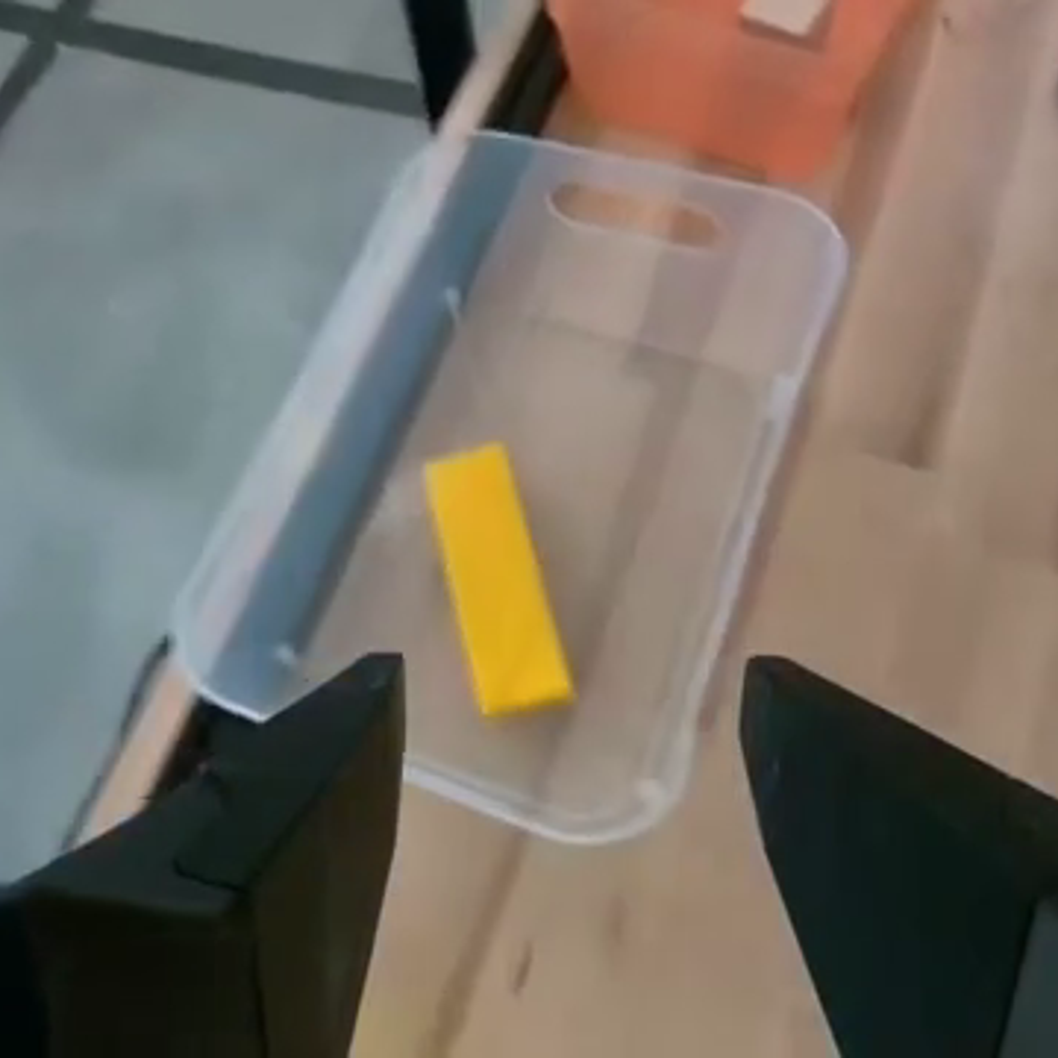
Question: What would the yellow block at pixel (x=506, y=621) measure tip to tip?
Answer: 90 mm

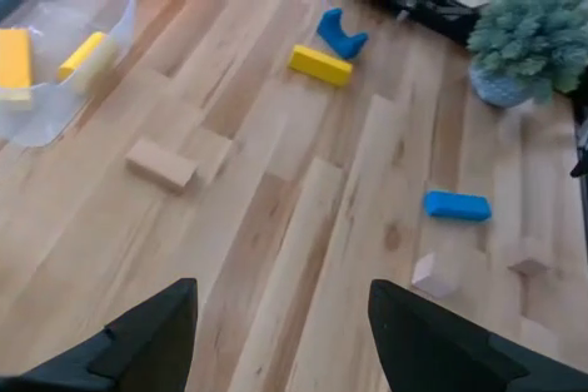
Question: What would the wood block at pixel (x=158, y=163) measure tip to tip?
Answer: 62 mm

